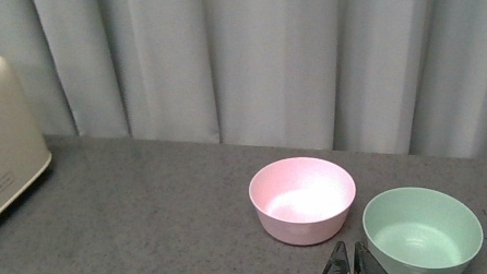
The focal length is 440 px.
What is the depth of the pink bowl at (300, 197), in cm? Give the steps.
Actual size ≈ 11.4 cm
Edges: (251, 201), (352, 201)
Size in the image = 352 - 251 = 101 px
Distance = focal length * actual size / size in the image = 440 * 11.4 / 101 = 49.7 cm
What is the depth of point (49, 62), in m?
0.609
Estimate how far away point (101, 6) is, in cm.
57.4
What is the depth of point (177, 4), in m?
0.540
